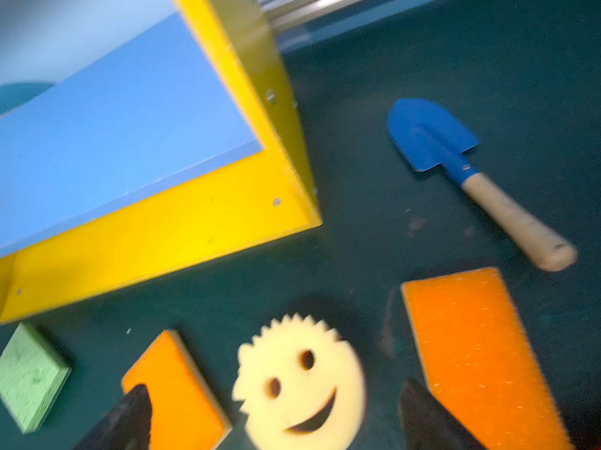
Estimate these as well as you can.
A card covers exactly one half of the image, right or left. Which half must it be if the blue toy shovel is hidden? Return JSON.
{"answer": "right"}
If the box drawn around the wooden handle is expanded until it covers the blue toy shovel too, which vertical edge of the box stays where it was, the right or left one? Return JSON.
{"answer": "right"}
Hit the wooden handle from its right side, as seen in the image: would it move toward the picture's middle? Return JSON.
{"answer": "yes"}
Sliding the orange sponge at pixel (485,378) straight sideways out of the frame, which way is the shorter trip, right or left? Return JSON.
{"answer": "right"}
